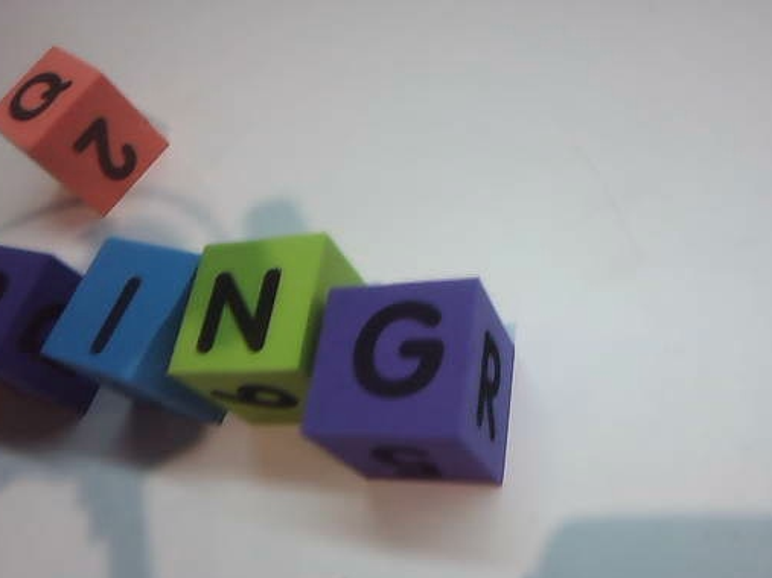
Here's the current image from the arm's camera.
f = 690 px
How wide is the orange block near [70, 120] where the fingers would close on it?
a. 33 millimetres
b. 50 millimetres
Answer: b.
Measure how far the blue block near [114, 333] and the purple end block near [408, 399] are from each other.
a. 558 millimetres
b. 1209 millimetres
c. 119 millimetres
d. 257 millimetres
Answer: c.
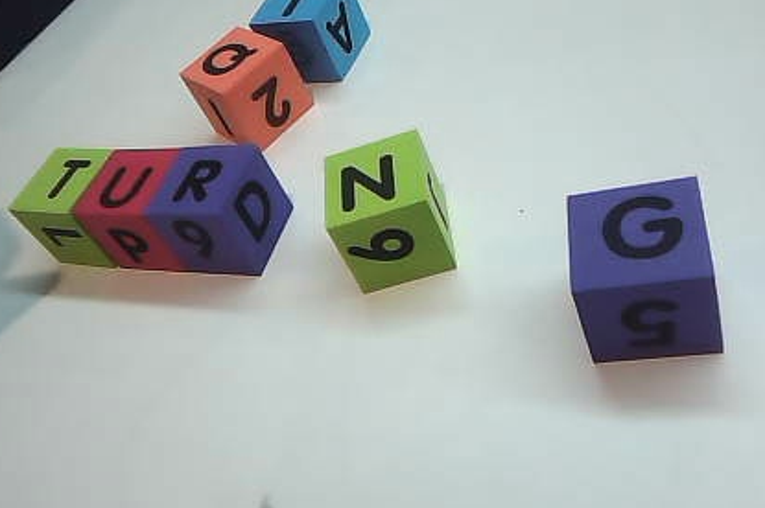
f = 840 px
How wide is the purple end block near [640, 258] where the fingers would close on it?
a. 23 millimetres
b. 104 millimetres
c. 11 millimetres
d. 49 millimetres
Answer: d.
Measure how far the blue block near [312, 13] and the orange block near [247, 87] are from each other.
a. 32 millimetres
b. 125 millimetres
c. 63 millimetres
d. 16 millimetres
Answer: c.
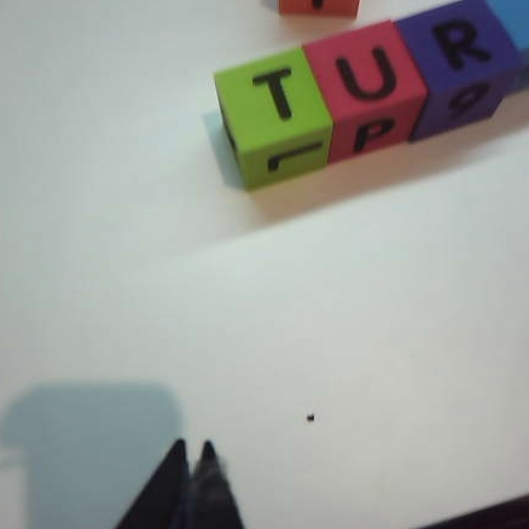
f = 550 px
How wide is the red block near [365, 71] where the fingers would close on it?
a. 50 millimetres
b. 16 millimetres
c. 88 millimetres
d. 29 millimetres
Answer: a.
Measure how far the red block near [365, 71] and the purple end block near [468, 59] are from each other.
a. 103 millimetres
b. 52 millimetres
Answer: b.
